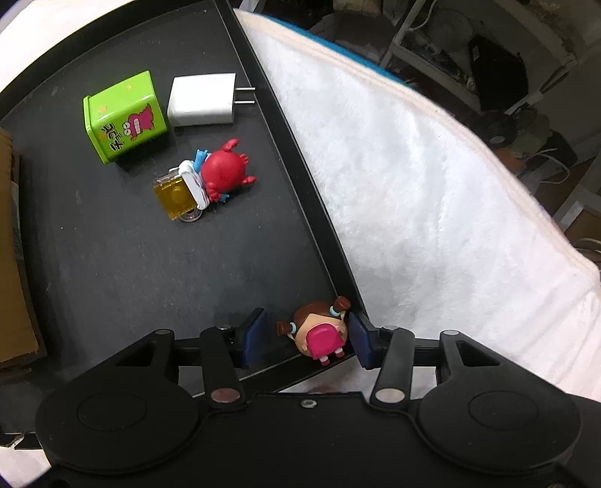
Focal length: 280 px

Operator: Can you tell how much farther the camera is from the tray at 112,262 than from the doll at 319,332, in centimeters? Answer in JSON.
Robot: {"answer_cm": 3.1}
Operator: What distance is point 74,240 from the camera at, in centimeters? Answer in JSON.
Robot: {"answer_cm": 14.4}
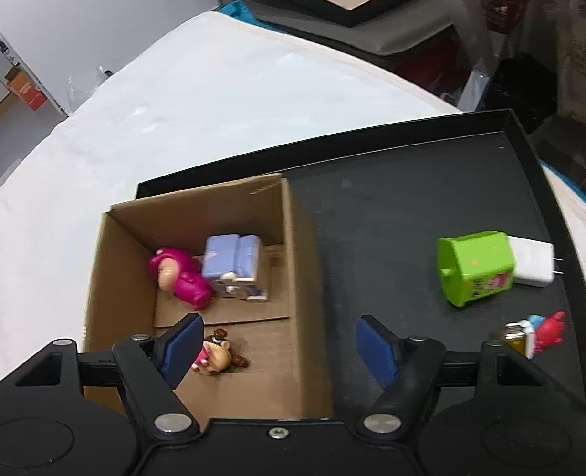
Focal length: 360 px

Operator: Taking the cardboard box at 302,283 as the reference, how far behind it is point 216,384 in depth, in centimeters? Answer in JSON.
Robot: {"answer_cm": 4.8}
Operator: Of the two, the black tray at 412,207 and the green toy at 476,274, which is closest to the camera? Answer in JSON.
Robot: {"answer": "green toy"}
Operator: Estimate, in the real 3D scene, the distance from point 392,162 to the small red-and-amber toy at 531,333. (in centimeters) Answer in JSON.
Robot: {"answer_cm": 19.6}
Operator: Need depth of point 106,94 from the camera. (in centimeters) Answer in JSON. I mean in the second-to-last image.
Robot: {"answer_cm": 11.4}
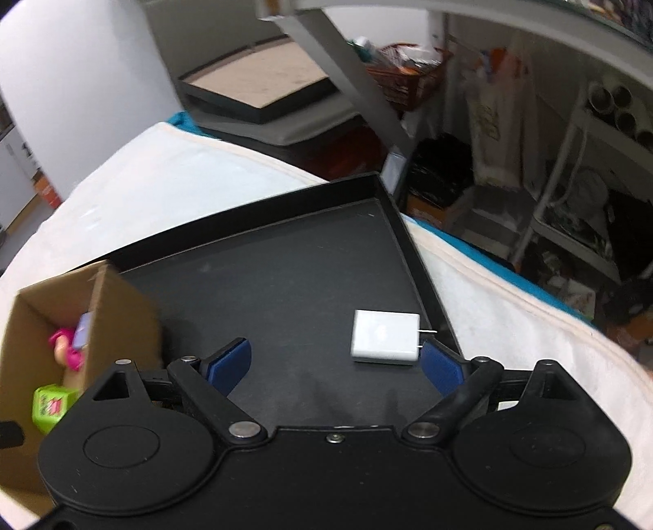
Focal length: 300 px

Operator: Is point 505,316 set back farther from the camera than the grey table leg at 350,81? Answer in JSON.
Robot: {"answer": false}
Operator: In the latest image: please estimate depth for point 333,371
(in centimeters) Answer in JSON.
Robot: {"answer_cm": 20.6}
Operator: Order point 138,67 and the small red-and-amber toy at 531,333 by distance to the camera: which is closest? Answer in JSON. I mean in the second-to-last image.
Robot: {"answer": "small red-and-amber toy at 531,333"}
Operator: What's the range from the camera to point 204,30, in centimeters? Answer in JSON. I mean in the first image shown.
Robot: {"answer_cm": 17.4}
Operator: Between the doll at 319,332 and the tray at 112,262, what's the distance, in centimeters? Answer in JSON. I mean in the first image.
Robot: {"answer_cm": 13.8}
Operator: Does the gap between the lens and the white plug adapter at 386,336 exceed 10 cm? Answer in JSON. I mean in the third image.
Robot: {"answer": true}
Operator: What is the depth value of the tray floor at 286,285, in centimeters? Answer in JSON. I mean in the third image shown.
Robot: {"answer_cm": 24.9}
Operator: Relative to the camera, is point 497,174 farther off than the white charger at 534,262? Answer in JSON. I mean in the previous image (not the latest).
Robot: {"answer": true}
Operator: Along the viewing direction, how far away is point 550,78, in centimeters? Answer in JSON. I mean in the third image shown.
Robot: {"answer_cm": 38.5}
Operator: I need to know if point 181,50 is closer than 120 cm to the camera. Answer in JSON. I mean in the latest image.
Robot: {"answer": true}
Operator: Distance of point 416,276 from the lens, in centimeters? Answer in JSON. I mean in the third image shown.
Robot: {"answer_cm": 22.9}
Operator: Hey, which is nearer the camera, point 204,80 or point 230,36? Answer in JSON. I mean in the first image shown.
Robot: {"answer": "point 204,80"}
